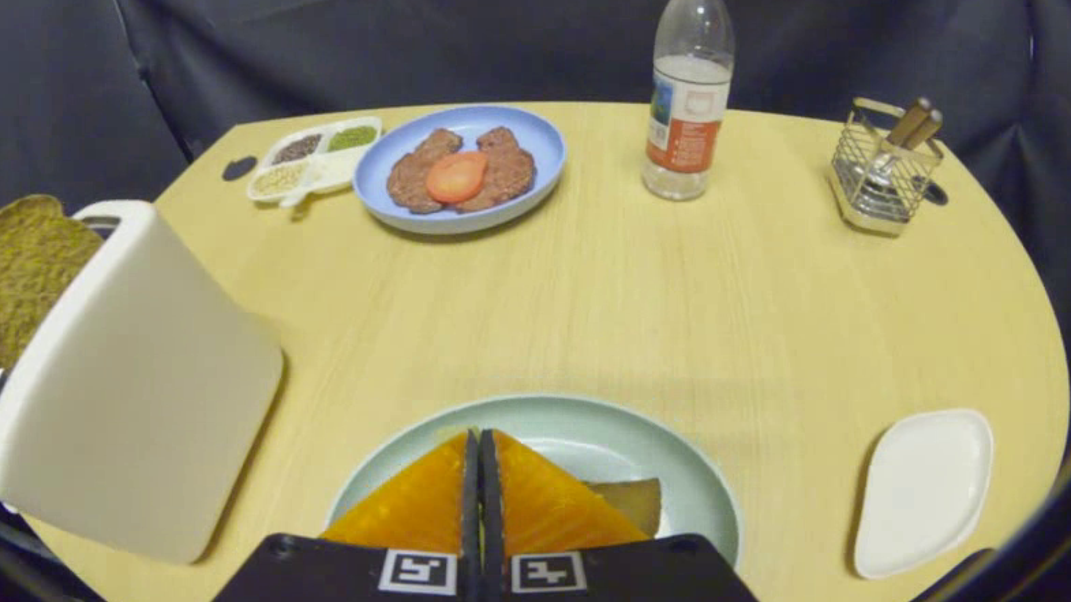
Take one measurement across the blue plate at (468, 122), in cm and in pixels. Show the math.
Actual size ≈ 21.0 cm
Opposite edges: (358, 193), (564, 147)
Size in pixels = sqrt((564 - 358)^2 + (193 - 147)^2) = 211 px
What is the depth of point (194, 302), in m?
0.194
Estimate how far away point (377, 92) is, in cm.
68.4
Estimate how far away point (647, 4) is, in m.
0.513
